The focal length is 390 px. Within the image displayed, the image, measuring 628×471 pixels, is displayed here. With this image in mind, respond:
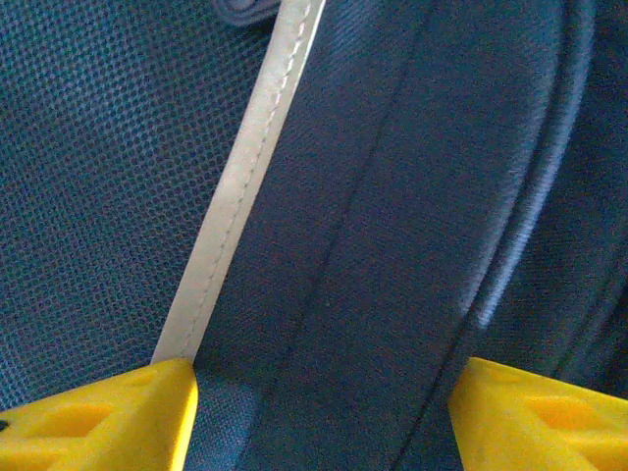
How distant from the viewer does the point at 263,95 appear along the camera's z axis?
83mm

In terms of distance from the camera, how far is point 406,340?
89 millimetres

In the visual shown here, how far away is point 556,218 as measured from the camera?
3.96 inches

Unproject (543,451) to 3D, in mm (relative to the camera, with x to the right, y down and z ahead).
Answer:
(34, 32, 56)

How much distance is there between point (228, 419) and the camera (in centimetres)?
9.6

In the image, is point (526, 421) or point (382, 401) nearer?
point (526, 421)

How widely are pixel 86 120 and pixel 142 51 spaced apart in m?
0.023

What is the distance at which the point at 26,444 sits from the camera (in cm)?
5.9

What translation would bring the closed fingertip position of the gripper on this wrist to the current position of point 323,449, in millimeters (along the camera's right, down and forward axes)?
(1, 18, 1)

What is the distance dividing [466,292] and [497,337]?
0.100ft

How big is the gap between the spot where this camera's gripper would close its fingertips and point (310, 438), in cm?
1.5

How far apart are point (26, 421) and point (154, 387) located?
2.1 cm

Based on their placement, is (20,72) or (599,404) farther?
(20,72)

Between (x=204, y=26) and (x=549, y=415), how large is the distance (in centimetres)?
11.0

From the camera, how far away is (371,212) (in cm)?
8.8

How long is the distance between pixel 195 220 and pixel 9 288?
59mm

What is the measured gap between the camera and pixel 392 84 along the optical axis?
0.084 meters

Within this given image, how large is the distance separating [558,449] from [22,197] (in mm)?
129

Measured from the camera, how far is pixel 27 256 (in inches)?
4.10

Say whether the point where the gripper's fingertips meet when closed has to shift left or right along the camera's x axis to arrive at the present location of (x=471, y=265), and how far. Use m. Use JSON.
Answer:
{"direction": "right", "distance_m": 0.033}

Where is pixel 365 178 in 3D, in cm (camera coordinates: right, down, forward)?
(1.1, -1.3, 8.7)

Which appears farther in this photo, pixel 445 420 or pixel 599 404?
pixel 445 420

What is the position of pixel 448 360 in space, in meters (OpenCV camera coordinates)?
(0.030, 0.028, 0.086)

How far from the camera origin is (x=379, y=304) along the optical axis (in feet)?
0.295
